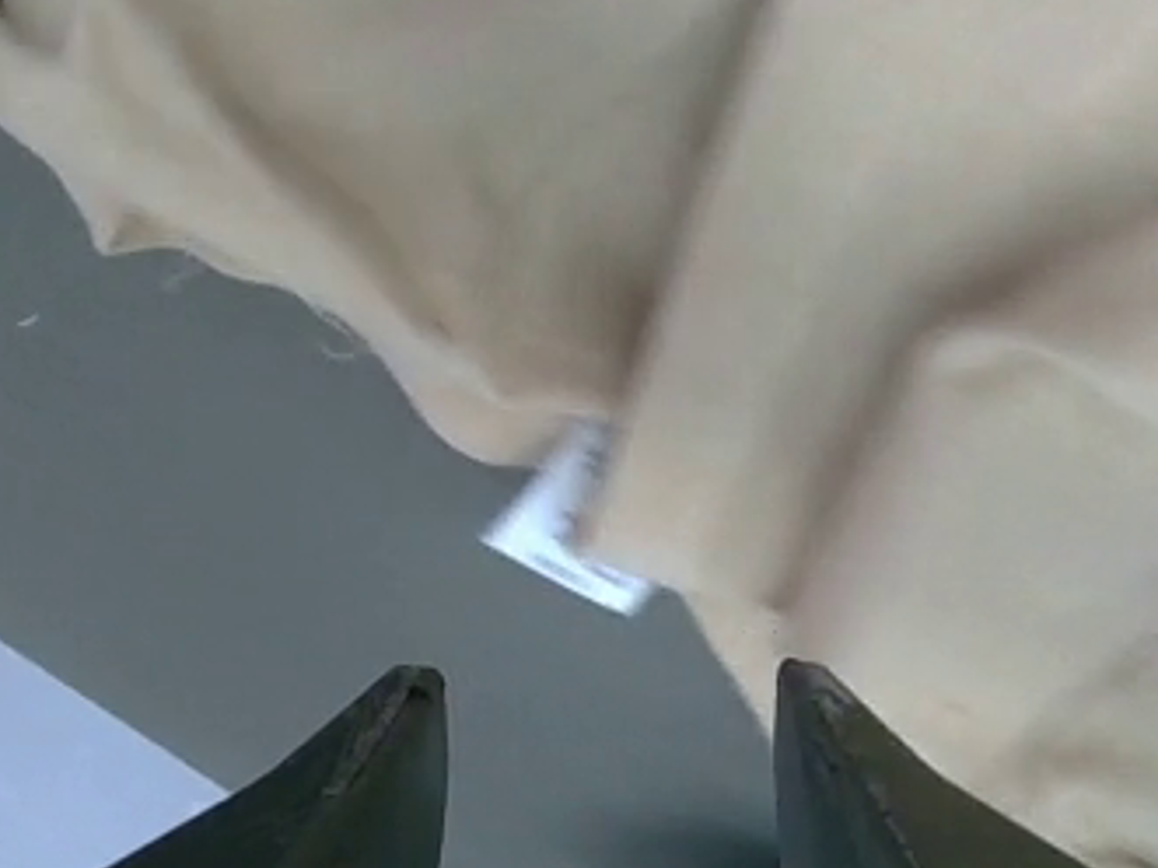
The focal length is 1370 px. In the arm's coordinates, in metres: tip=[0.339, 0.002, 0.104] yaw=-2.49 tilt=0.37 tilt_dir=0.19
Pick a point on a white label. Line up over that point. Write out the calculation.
White label: pixel (572, 523)
Going straight down, the gripper lands at: (769, 348)
Error right in the image ≈ -0.031 m
Error up in the image ≈ -0.041 m
Image right, in the arm's axes = (cos(yaw), sin(yaw)) = (cos(-2.49), sin(-2.49)) = (-0.795, -0.606)
Image up, in the arm's axes = (-sin(yaw), cos(yaw)) = (0.606, -0.795)
Move = error right * image right + error up * image up = -0.031 * (-0.795, -0.606) + (-0.041) * (0.606, -0.795) = (0.000, 0.051) m
Goal = tip + move = (0.339, 0.002) + (0.000, 0.051) = (0.339, 0.053) m
Distance to move = sqrt(0.000^2 + 0.051^2) = 0.051 m
Lined up already (within 0.02 m)? 0.051 >= 0.02, so no
